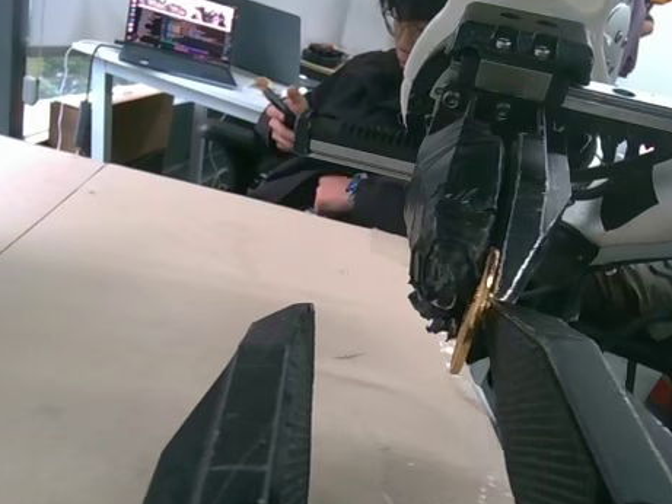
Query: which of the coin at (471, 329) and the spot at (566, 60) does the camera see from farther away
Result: The spot at (566, 60)
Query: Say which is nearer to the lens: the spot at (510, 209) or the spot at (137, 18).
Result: The spot at (510, 209)
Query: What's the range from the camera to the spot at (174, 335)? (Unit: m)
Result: About 0.385 metres
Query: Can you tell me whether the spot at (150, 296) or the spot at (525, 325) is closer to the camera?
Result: The spot at (525, 325)
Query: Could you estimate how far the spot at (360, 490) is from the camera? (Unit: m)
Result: About 0.295 metres
